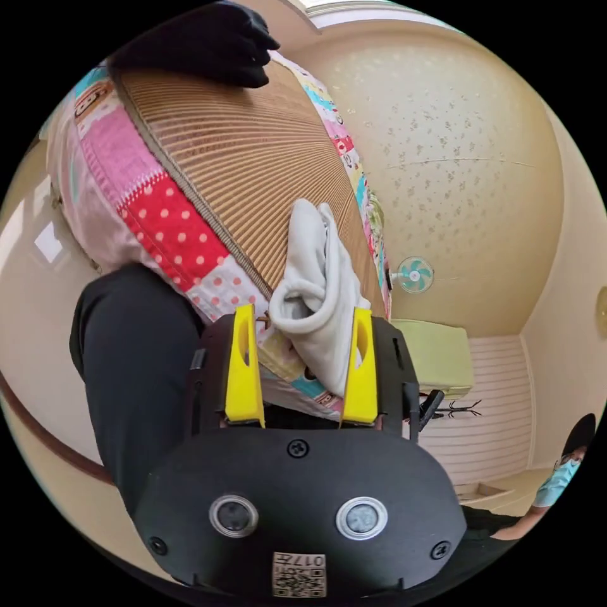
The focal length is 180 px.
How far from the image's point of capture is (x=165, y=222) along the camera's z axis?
10.9 centimetres

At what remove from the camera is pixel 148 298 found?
122 mm

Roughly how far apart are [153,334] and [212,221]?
0.111 meters

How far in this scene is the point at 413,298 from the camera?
6.450 ft

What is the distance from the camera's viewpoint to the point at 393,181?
1121mm

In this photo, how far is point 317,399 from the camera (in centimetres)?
34.5

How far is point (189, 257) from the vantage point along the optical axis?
133mm

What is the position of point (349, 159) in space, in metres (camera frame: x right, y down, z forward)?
(0.260, -0.893, 0.810)

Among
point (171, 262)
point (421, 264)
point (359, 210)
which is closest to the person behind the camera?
point (171, 262)

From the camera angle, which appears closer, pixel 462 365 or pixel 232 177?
pixel 232 177

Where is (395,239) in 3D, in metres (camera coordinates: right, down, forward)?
(0.857, -0.682, 1.509)

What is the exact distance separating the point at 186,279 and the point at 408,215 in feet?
5.687

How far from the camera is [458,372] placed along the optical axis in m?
1.679

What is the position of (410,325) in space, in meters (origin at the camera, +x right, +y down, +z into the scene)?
(1.461, 0.203, 2.263)

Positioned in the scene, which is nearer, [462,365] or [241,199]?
[241,199]

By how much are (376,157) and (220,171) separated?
4.962ft

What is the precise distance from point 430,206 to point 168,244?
177.5cm

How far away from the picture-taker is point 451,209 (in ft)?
3.536

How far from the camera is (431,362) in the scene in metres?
1.891

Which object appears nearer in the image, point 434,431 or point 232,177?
point 232,177

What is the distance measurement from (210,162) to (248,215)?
0.236 ft

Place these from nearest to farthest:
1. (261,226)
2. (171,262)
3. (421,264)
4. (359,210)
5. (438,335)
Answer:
(171,262)
(261,226)
(359,210)
(421,264)
(438,335)

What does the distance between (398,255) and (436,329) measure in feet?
4.220
